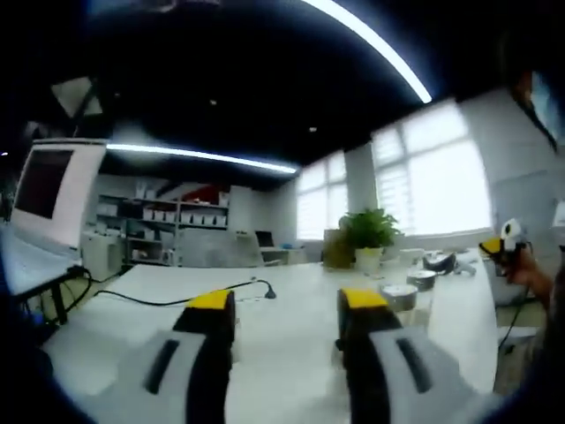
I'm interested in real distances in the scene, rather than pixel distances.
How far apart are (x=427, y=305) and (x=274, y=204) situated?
5761mm

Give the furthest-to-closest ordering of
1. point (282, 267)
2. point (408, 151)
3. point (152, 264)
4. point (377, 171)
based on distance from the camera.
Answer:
1. point (152, 264)
2. point (377, 171)
3. point (408, 151)
4. point (282, 267)

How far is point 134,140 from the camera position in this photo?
290.1 cm

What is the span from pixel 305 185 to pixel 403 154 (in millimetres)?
2601

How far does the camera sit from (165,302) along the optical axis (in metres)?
0.374

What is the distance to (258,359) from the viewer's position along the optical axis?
0.210 m

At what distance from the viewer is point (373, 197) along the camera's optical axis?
275.7 centimetres

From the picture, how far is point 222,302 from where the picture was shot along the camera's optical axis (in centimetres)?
9.3

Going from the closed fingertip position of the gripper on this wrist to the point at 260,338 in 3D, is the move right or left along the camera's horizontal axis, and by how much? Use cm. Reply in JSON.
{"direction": "left", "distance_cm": 4.5}

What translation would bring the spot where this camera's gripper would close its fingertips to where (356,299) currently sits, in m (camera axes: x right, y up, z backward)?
(0.039, 0.003, 0.041)

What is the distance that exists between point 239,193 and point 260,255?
3.755 meters

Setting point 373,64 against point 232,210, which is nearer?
point 373,64

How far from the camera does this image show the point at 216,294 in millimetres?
101

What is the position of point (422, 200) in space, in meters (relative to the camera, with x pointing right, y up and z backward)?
(1.823, 0.133, -1.981)

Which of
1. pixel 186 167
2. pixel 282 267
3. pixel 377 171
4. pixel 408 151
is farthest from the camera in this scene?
pixel 186 167

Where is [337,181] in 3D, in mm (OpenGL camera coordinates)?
(1021, 568, -3554)

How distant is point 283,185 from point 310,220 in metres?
1.732

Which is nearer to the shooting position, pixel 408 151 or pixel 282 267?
pixel 282 267

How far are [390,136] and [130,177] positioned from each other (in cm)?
625.1

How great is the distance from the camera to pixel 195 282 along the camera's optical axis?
2.106 feet

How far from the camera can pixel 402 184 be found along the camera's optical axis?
229.5 cm

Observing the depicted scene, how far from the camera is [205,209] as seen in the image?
4851mm

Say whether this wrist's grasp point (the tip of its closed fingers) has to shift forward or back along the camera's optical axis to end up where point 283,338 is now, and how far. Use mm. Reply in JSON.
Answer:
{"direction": "forward", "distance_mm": 159}

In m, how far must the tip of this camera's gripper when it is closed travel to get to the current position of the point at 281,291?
0.557

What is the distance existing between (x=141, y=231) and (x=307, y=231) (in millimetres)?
4440

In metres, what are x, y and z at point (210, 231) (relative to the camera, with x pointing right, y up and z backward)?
(-0.630, -0.181, -1.434)

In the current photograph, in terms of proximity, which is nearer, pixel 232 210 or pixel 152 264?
pixel 152 264
